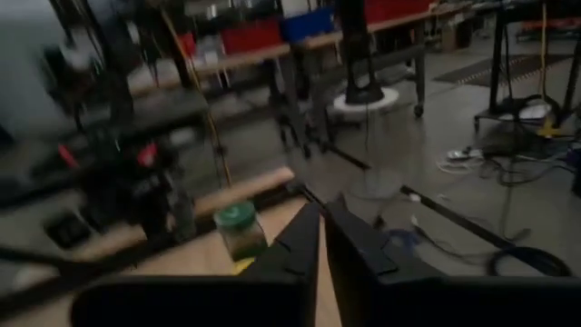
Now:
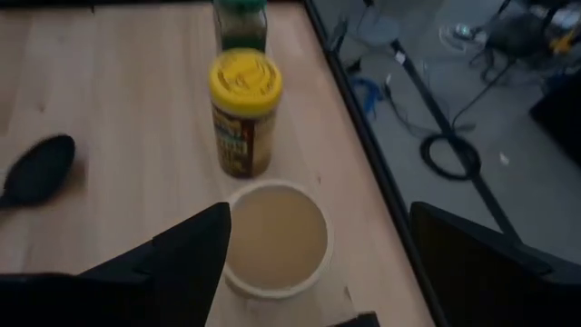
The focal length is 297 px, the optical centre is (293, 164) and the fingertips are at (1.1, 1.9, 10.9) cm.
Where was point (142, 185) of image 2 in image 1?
out of view
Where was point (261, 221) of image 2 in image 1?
out of view
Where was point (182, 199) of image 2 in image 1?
out of view
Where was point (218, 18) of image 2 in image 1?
[225, 241]
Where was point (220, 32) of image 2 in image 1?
[229, 250]
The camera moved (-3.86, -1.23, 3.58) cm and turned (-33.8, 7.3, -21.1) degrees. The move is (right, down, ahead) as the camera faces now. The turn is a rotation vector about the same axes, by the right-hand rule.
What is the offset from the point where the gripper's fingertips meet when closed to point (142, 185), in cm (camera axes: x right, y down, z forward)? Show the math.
Same point in image 1: out of view, so can't triangulate
Depth: about 26.1 cm
Right of the camera = (x - centre x) * depth / focal length = (142 - 293) * 26.1 / 297 = -13.3 cm
Down from the camera = (y - centre y) * depth / focal length = (185 - 164) * 26.1 / 297 = 1.8 cm
From the fingertips = (right, down, depth) - fingertips = (-13.3, 1.8, 26.1) - (1.1, 1.9, 10.9) = (-14.4, -0.1, 15.2) cm
Would the fingertips close on that exact spot? no
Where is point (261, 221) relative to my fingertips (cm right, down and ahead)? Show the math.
Same point in image 1: out of view, so can't triangulate
Depth: about 17.3 cm
Right of the camera = (x - centre x) * depth / focal length = (261 - 293) * 17.3 / 297 = -1.9 cm
Down from the camera = (y - centre y) * depth / focal length = (221 - 164) * 17.3 / 297 = 3.3 cm
From the fingertips = (right, down, depth) - fingertips = (-1.9, 3.3, 17.3) - (1.1, 1.9, 10.9) = (-3.0, 1.4, 6.4) cm
Would the fingertips close on that exact spot? no
